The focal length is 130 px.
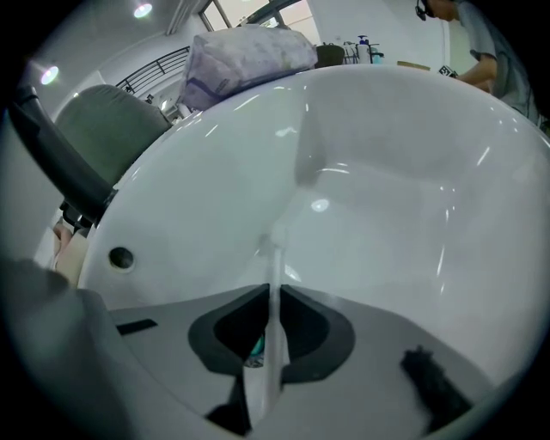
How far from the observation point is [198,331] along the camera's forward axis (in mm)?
43

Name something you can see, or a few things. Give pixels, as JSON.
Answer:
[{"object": "white sink basin", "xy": [388, 189]}, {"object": "purple-white packet", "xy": [250, 48]}, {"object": "thin white toothbrush", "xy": [273, 257]}]
